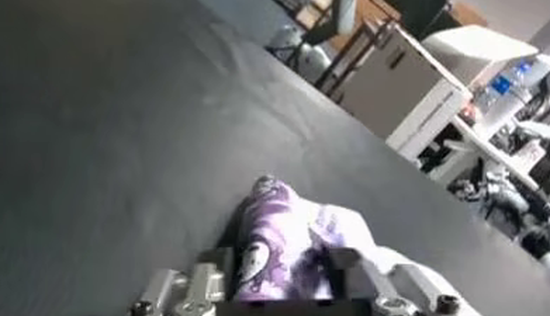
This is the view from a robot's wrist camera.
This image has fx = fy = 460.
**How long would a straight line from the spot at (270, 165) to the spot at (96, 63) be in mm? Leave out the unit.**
146

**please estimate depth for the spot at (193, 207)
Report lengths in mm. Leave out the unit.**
258

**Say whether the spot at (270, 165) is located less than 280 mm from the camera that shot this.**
No

